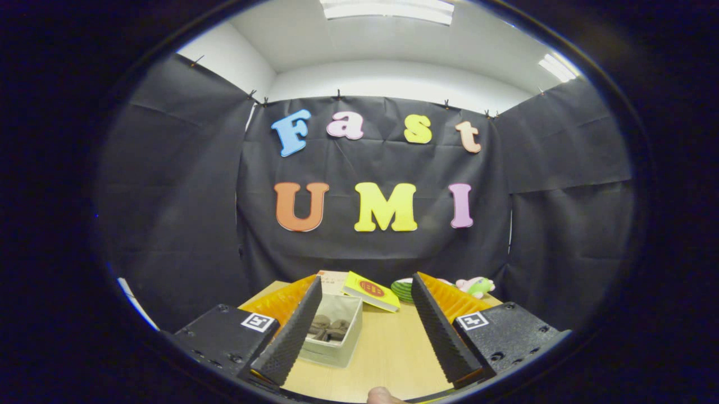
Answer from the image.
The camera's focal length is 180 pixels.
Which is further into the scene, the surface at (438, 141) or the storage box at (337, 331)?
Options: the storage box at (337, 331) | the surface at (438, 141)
the surface at (438, 141)
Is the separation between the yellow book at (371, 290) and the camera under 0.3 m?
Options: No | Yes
No
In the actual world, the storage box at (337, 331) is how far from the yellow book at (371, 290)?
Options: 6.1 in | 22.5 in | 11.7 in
11.7 in
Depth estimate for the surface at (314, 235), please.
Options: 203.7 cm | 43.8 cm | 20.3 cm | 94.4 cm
94.4 cm
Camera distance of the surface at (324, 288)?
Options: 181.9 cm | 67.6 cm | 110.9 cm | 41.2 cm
67.6 cm
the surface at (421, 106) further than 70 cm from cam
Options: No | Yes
Yes
